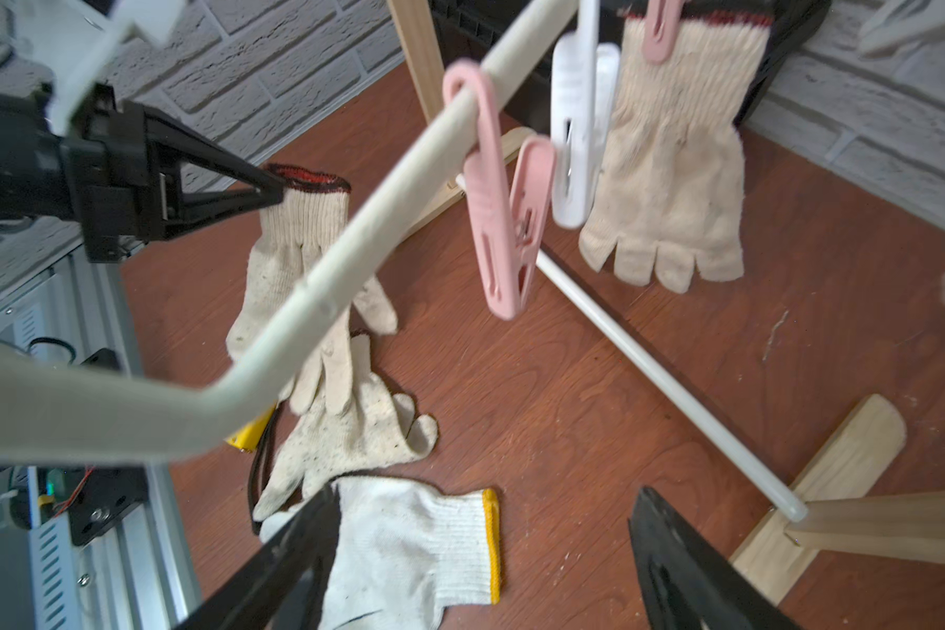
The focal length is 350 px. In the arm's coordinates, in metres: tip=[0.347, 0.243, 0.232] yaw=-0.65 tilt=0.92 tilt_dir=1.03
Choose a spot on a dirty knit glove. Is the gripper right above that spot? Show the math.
Dirty knit glove: pixel (418, 549)
Going straight down, the gripper lands at: (526, 498)
Error right in the image ~ -0.087 m
Error up in the image ~ -0.035 m
Image right, in the arm's axes = (cos(yaw), sin(yaw)) = (cos(-0.65), sin(-0.65)) = (0.796, -0.605)
Image up, in the arm's axes = (-sin(yaw), cos(yaw)) = (0.605, 0.796)
Move = error right * image right + error up * image up = -0.087 * (0.796, -0.605) + (-0.035) * (0.605, 0.796) = (-0.090, 0.025) m
Goal = tip + move = (0.347, 0.243) + (-0.090, 0.025) = (0.257, 0.268) m
Distance to move = sqrt((-0.090)**2 + 0.025**2) = 0.093 m
Lined up (within 0.02 m)? 0.093 >= 0.02, so no
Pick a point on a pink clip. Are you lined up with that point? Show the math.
Pink clip: pixel (659, 33)
Going straight down, the gripper lands at: (526, 498)
Error right in the image ~ 0.099 m
Error up in the image ~ 0.238 m
Image right, in the arm's axes = (cos(yaw), sin(yaw)) = (cos(-0.65), sin(-0.65)) = (0.796, -0.605)
Image up, in the arm's axes = (-sin(yaw), cos(yaw)) = (0.605, 0.796)
Move = error right * image right + error up * image up = 0.099 * (0.796, -0.605) + 0.238 * (0.605, 0.796) = (0.223, 0.130) m
Goal = tip + move = (0.347, 0.243) + (0.223, 0.130) = (0.570, 0.373) m
Distance to move = sqrt(0.223**2 + 0.130**2) = 0.258 m
Lined up (within 0.02 m)? 0.258 >= 0.02, so no
